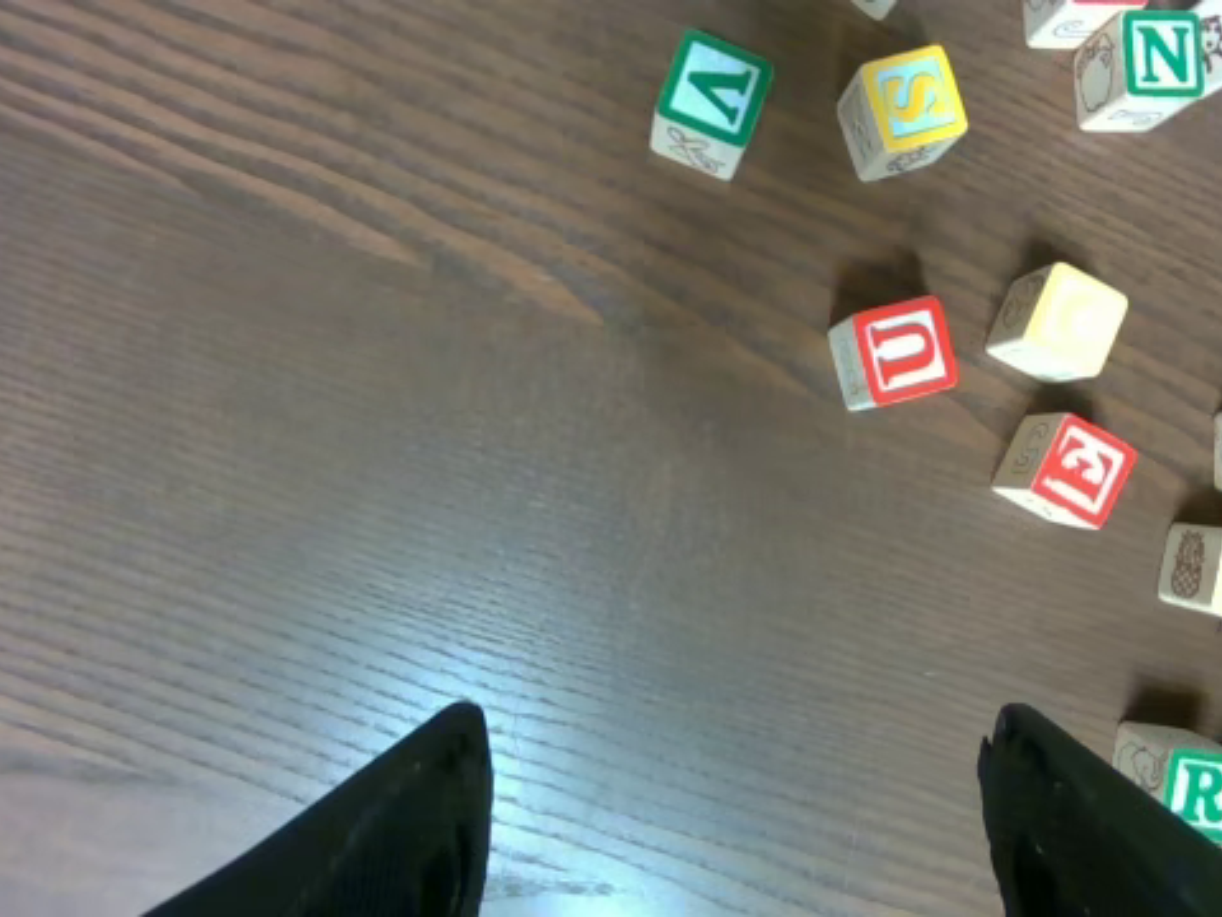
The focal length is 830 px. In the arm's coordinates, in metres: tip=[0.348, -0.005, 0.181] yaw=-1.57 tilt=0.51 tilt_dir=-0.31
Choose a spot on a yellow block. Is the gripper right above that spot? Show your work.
Yellow block: pixel (910, 80)
Spot straight below the gripper: (636, 574)
Offset right in the image ~ 0.083 m
Offset up in the image ~ 0.161 m
Image right, in the arm's axes = (cos(yaw), sin(yaw)) = (cos(-1.57), sin(-1.57)) = (0.001, -1.000)
Image up, in the arm's axes = (-sin(yaw), cos(yaw)) = (1.000, 0.001)
Move = offset right * image right + offset up * image up = 0.083 * (0.001, -1.000) + 0.161 * (1.000, 0.001) = (0.161, -0.083) m
Target = tip + move = (0.348, -0.005) + (0.161, -0.083) = (0.509, -0.088) m
Length of the move = sqrt(0.161**2 + (-0.083)**2) = 0.181 m
Lined up (within 0.02 m)? 0.181 >= 0.02, so no
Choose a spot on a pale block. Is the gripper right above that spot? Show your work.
Pale block: pixel (1141, 72)
Spot straight below the gripper: (636, 574)
Offset right in the image ~ 0.165 m
Offset up in the image ~ 0.171 m
Image right, in the arm's axes = (cos(yaw), sin(yaw)) = (cos(-1.57), sin(-1.57)) = (0.001, -1.000)
Image up, in the arm's axes = (-sin(yaw), cos(yaw)) = (1.000, 0.001)
Move = offset right * image right + offset up * image up = 0.165 * (0.001, -1.000) + 0.171 * (1.000, 0.001) = (0.171, -0.165) m
Target = tip + move = (0.348, -0.005) + (0.171, -0.165) = (0.519, -0.170) m
Length of the move = sqrt(0.171**2 + (-0.165)**2) = 0.238 m
Lined up (within 0.02 m)? 0.238 >= 0.02, so no
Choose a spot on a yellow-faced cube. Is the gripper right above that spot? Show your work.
Yellow-faced cube: pixel (1062, 314)
Spot straight below the gripper: (636, 574)
Offset right in the image ~ 0.137 m
Offset up in the image ~ 0.088 m
Image right, in the arm's axes = (cos(yaw), sin(yaw)) = (cos(-1.57), sin(-1.57)) = (0.001, -1.000)
Image up, in the arm's axes = (-sin(yaw), cos(yaw)) = (1.000, 0.001)
Move = offset right * image right + offset up * image up = 0.137 * (0.001, -1.000) + 0.088 * (1.000, 0.001) = (0.088, -0.137) m
Target = tip + move = (0.348, -0.005) + (0.088, -0.137) = (0.436, -0.142) m
Length of the move = sqrt(0.088**2 + (-0.137)**2) = 0.163 m
Lined up (within 0.02 m)? 0.163 >= 0.02, so no
